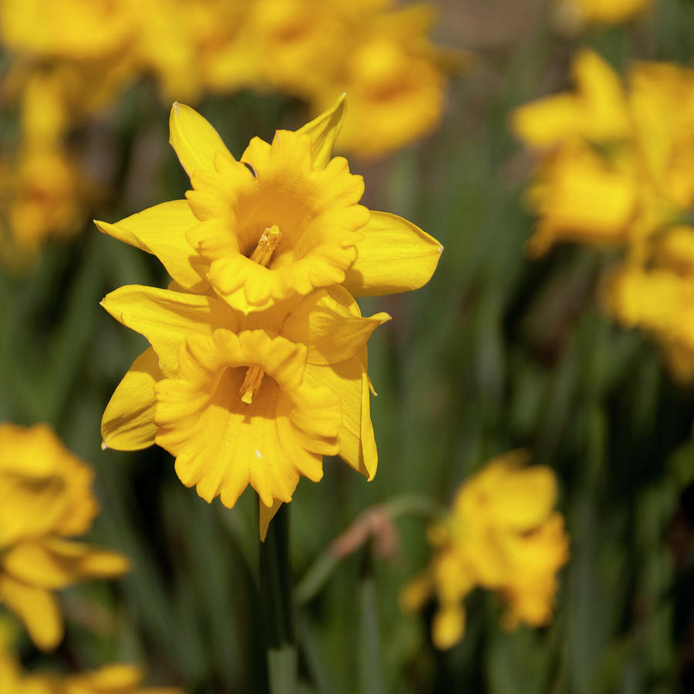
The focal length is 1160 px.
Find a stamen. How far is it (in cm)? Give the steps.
Location: (266, 245)
Opposite edges: (257, 263), (277, 225)
Apparent size = √((277 − 257)² + (263 − 225)²) = 43 px
Real size ≈ 1.2 cm
Distance from the camera = focal length × real size ÷ apparent size = 1160 × 1.2 ÷ 43 = 32.4 cm
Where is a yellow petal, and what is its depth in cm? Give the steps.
Location: (167, 317)
Opposite edges: (101, 304), (234, 328)
Apparent size = √((234 − 101)² + (328 − 304)²) = 135 px
Real size ≈ 3.5 cm
Distance from the camera = focal length × real size ÷ apparent size = 1160 × 3.5 ÷ 135 = 30.1 cm
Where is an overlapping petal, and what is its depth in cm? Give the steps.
Location: (133, 406)
Opposite edges: (119, 449), (151, 348)
Apparent size = √((151 − 119)² + (449 − 348)²) = 106 px
Real size ≈ 2.9 cm
Distance from the camera = focal length × real size ÷ apparent size = 1160 × 2.9 ÷ 106 = 31.7 cm
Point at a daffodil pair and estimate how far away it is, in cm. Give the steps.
Location: (257, 313)
Opposite edges: (224, 501), (294, 131)
Apparent size = √((294 − 224)² + (501 − 131)²) = 377 px
Real size ≈ 9.9 cm
Distance from the camera = focal length × real size ÷ apparent size = 1160 × 9.9 ÷ 377 = 30.5 cm
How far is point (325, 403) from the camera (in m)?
0.291
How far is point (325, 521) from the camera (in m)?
0.537
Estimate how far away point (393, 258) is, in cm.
31.3
